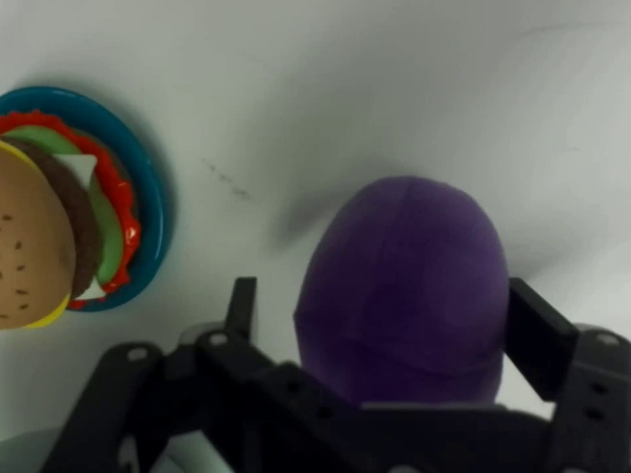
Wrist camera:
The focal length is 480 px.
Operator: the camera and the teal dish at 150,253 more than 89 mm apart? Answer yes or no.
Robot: yes
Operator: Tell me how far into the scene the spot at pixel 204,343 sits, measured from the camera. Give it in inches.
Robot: Approximately 4.5 in.
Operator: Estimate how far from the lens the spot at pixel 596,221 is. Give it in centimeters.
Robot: The depth is 17.3 cm.
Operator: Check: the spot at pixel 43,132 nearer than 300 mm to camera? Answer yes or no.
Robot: yes
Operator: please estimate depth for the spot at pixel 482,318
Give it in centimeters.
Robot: About 12.8 cm.
